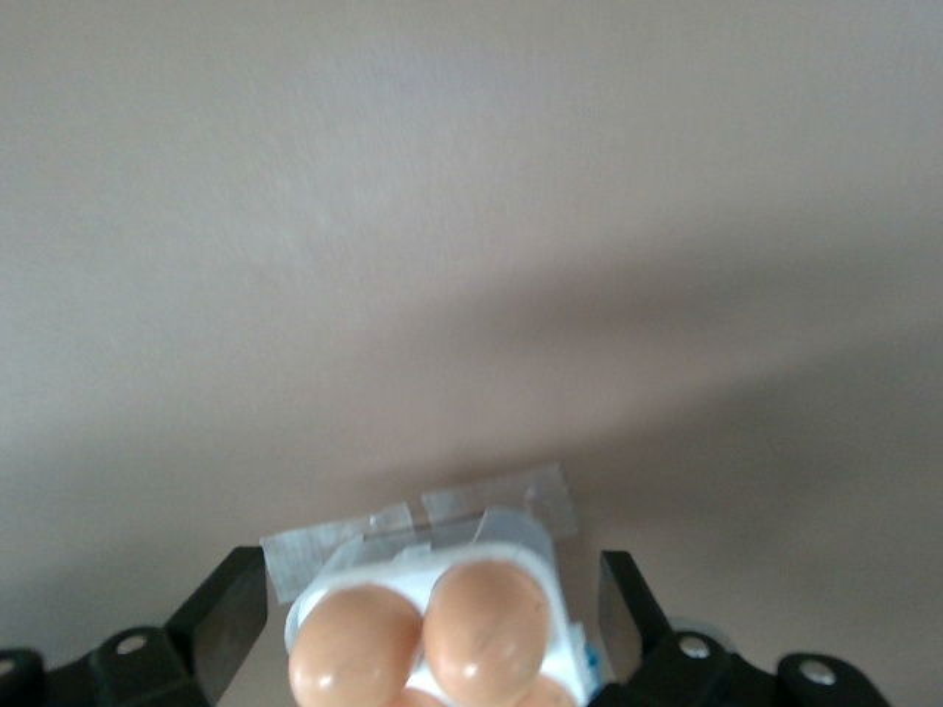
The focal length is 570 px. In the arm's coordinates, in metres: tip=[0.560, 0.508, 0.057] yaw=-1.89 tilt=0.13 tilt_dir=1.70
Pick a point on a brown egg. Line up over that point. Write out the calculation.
Brown egg: at (486, 629)
Spot straight below the gripper: (465, 479)
Offset right in the image ≈ 0.013 m
Offset up in the image ≈ -0.027 m
Image right, in the arm's axes = (cos(yaw), sin(yaw)) = (cos(-1.89), sin(-1.89)) = (-0.314, -0.949)
Image up, in the arm's axes = (-sin(yaw), cos(yaw)) = (0.949, -0.314)
Move = offset right * image right + offset up * image up = 0.013 * (-0.314, -0.949) + (-0.027) * (0.949, -0.314) = (-0.030, -0.004) m
New position = tip + move = (0.560, 0.508) + (-0.030, -0.004) = (0.530, 0.504) m
Distance to move = sqrt((-0.030)^2 + (-0.004)^2) = 0.030 m
Lined up to begin with (within 0.02 m)? 0.030 >= 0.02, so no
